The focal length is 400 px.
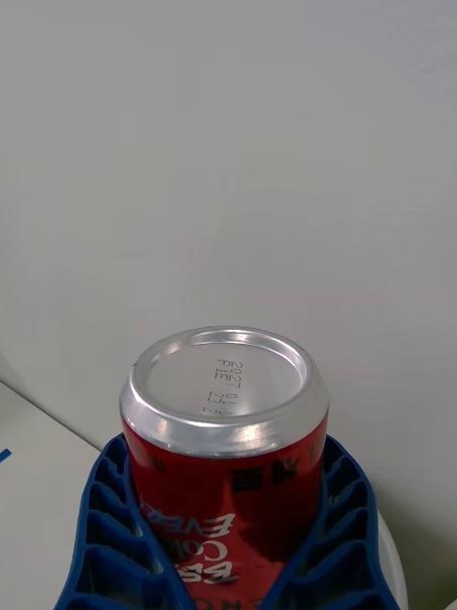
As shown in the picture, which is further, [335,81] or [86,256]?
[86,256]

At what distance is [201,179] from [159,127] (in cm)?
4.6

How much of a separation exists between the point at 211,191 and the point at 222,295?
8.0 centimetres

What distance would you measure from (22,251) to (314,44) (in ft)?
1.302

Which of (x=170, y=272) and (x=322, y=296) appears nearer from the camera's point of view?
(x=322, y=296)

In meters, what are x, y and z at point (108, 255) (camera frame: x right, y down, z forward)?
(-0.112, -0.046, 0.366)

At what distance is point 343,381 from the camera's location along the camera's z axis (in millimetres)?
277

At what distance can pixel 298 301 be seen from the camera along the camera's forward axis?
0.876 feet

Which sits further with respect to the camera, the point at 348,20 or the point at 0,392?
the point at 0,392

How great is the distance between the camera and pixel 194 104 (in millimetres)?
243

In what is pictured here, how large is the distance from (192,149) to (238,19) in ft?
0.254

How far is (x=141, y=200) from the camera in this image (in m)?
0.307

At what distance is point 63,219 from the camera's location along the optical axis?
38.0cm

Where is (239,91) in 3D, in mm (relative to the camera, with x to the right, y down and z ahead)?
(6, -121, 223)

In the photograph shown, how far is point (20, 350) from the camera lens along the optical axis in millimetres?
627

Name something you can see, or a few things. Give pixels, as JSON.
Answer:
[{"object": "can", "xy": [224, 414]}]

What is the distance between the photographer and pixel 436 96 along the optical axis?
173 mm

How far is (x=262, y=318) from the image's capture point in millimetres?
292
